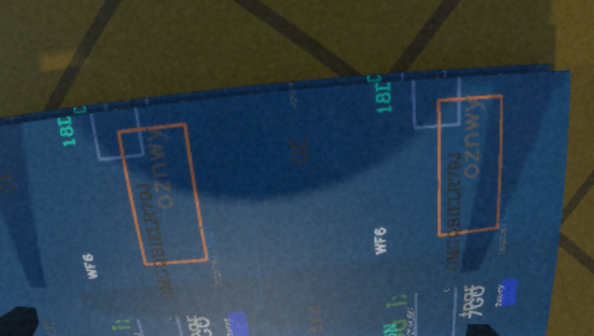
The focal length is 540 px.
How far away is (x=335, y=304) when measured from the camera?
10.1 cm

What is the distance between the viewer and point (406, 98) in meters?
0.09

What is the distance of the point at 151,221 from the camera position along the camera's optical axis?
3.69 inches

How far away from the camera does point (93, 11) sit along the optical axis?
0.09 m

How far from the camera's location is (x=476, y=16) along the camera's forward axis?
94 millimetres

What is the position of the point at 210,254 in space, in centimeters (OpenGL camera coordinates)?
(-1.6, -1.6, -9.6)

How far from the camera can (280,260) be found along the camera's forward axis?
9.7 cm

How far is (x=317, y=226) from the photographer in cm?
9.5

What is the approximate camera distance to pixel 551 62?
9.7 cm
